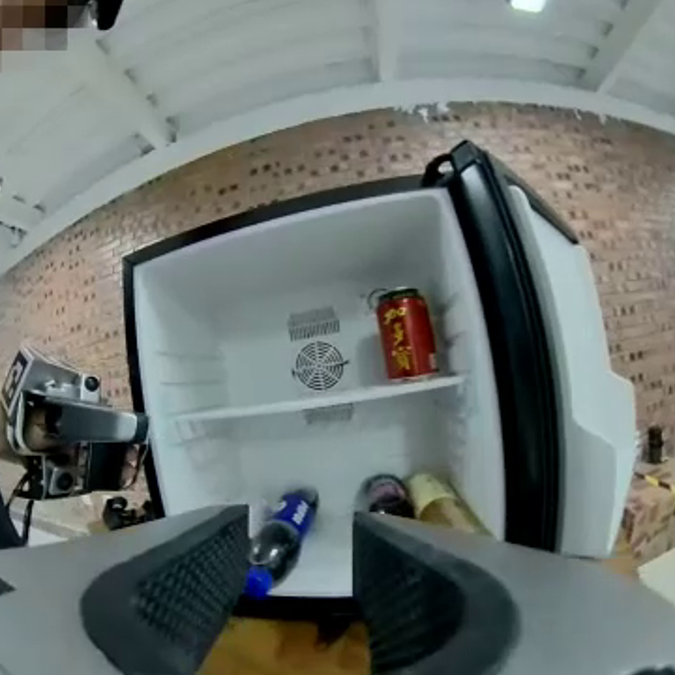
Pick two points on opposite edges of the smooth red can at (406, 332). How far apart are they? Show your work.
Real size ≈ 6.4 cm
Edges: (381, 337), (431, 328)
Size in the image = √((431 − 381)² + (337 − 328)²) = 51 px
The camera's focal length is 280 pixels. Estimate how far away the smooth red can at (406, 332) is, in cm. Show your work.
Distance from the camera = focal length × real size ÷ size in the image = 280 × 6.4 ÷ 51 = 35.1 cm
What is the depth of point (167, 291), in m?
0.395
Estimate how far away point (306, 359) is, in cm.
49.2
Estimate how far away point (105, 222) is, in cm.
151.6
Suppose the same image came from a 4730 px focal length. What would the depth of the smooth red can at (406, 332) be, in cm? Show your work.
Distance from the camera = focal length × real size ÷ size in the image = 4730 × 6.4 ÷ 51 = 593.6 cm
